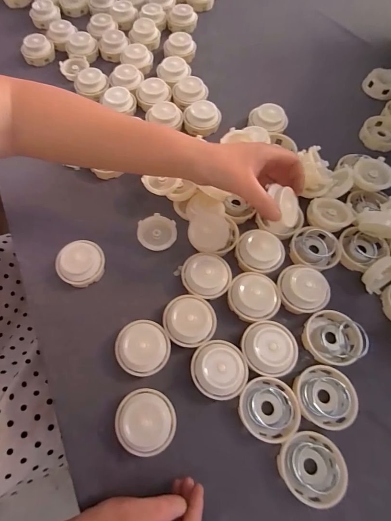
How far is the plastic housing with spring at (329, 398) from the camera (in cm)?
33.4
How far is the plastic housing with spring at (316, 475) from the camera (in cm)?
30.2
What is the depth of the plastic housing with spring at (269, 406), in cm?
32.9
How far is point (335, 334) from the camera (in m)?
0.339
